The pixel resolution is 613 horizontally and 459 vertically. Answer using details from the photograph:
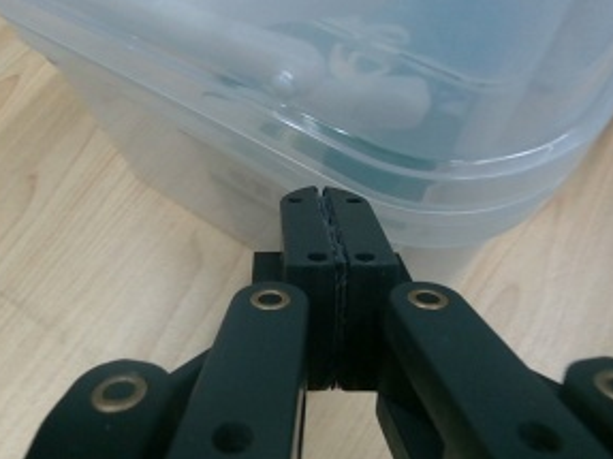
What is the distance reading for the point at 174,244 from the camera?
0.211m

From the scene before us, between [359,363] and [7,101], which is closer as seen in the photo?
[359,363]

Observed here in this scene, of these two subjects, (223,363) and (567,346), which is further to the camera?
(567,346)

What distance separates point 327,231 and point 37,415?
0.158 meters

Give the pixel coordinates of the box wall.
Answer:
(189, 184)

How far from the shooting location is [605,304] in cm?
18.8

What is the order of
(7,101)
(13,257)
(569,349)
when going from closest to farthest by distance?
1. (569,349)
2. (13,257)
3. (7,101)

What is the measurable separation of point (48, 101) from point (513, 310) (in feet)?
0.853

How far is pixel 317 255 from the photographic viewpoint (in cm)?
9.1

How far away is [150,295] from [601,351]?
0.184m

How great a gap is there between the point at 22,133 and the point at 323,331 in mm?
234

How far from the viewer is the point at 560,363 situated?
179 mm

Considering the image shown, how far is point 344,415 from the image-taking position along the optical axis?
0.175 m

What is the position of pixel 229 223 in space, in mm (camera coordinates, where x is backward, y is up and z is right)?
(-199, 3, -33)

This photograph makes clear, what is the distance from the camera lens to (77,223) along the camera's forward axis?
0.219m

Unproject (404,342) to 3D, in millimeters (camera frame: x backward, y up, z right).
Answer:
(-72, -18, 15)

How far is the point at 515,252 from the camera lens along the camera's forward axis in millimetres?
200

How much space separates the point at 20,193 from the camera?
228 mm
